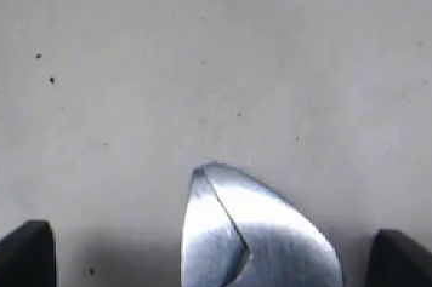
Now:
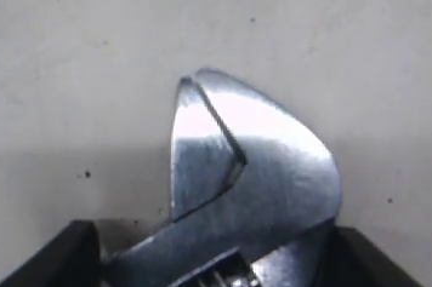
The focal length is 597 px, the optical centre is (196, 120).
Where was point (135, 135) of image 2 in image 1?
[135, 229]
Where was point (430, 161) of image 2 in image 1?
[425, 242]
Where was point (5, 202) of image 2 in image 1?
out of view
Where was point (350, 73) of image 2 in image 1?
[336, 159]
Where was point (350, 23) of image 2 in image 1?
[332, 112]
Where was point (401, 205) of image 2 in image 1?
out of view
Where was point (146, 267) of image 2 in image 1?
out of view
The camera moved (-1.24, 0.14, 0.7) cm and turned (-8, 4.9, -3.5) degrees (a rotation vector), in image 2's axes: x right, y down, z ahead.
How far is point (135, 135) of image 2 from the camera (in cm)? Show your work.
In image 1: (135, 229)
Lens distortion: small
With the camera's turn undone = (135, 229) rotated by (8, -4.9, 3.5) degrees = (80, 140)
Disparity in x = 80 - 135 = -55 px
Pixels from centre = 80 - 196 = -116 px
Depth = (focal length × move right - pixels from centre × move ahead) / disparity = (597 × (-1.24) - (-116) × 0.7) / (-55) = (-740.28 - (-81.2)) / (-55) = -659.08 / (-55) = 12.0 cm
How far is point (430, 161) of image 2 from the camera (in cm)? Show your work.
In image 1: (425, 242)
Lens distortion: small
With the camera's turn undone = (425, 242) rotated by (8, -4.9, 3.5) degrees = (359, 166)
Disparity in x = 359 - 430 = -71 px
Pixels from centre = 359 - 196 = 163 px
Depth = (focal length × move right - pixels from centre × move ahead) / disparity = (597 × (-1.24) - 163 × 0.7) / (-71) = (-740.28 - 114.1) / (-71) = -854.38 / (-71) = 12.0 cm
